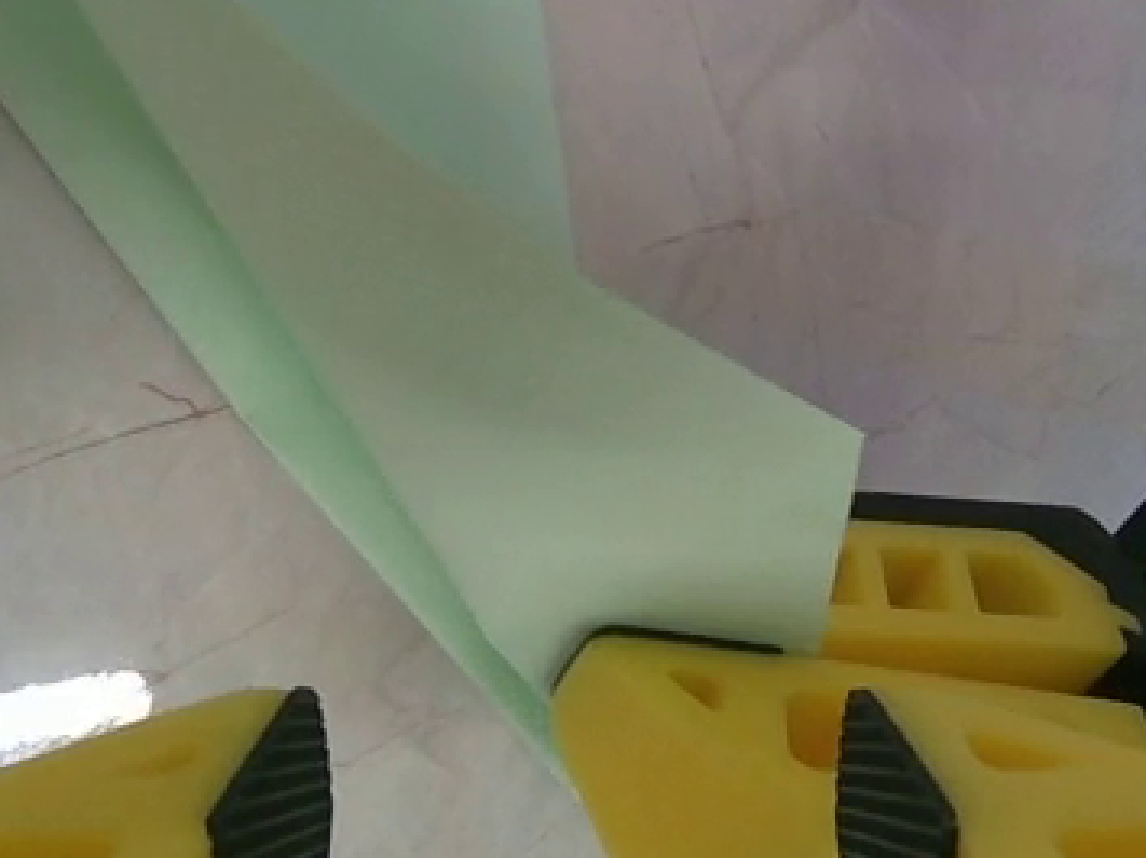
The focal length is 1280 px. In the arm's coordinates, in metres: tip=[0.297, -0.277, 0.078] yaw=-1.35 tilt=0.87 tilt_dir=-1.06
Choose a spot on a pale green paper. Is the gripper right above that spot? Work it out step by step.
Pale green paper: at (594, 471)
Spot straight below the gripper: (143, 525)
Gap right in the picture: about 0.035 m
Gap up in the picture: about 0.004 m
Picture right, in the arm's axes = (cos(yaw), sin(yaw)) = (cos(-1.35), sin(-1.35)) = (0.219, -0.976)
Picture up, in the arm's axes = (-sin(yaw), cos(yaw)) = (0.976, 0.219)
Move = gap right * picture right + gap up * picture up = 0.035 * (0.219, -0.976) + 0.004 * (0.976, 0.219) = (0.012, -0.033) m
New position = tip + move = (0.297, -0.277) + (0.012, -0.033) = (0.309, -0.310) m
Distance to move = sqrt(0.012^2 + (-0.033)^2) = 0.035 m
Lined up (within 0.02 m)? 0.035 >= 0.02, so no
